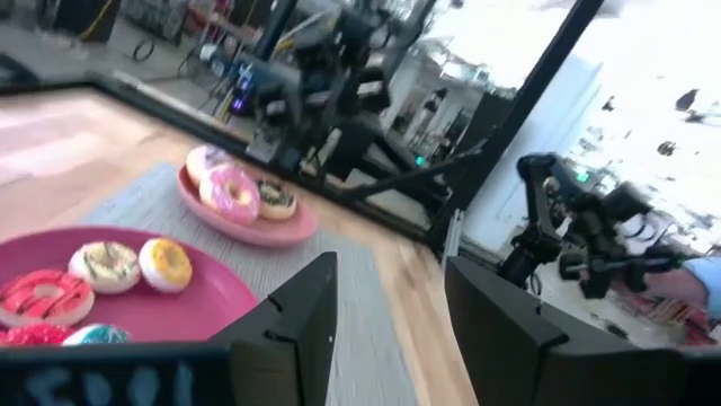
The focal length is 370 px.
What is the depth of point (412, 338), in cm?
42.9
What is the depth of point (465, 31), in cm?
363.5
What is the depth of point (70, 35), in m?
3.080
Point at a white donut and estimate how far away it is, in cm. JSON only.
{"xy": [166, 266], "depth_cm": 30.0}
